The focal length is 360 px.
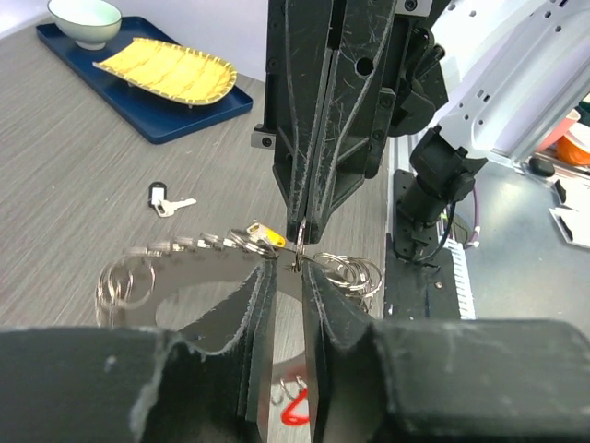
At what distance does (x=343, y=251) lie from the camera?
49.3 cm

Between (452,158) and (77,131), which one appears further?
(77,131)

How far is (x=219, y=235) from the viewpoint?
0.46 m

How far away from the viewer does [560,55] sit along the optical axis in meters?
0.37

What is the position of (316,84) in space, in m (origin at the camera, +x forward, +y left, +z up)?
(0.159, -0.009, 0.061)

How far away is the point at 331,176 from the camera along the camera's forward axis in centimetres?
14.9

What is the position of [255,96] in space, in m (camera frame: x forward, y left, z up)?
(0.696, 0.077, 0.244)

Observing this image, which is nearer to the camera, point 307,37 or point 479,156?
point 307,37

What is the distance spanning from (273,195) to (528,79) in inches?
13.33

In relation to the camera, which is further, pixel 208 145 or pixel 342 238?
pixel 208 145

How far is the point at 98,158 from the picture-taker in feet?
1.60

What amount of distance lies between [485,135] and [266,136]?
33.3 cm

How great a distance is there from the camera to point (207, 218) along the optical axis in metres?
0.47

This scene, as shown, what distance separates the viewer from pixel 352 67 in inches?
6.24

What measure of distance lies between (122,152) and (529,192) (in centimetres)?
75.0

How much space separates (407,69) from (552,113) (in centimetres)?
60.0

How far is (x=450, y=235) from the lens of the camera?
1.869 feet

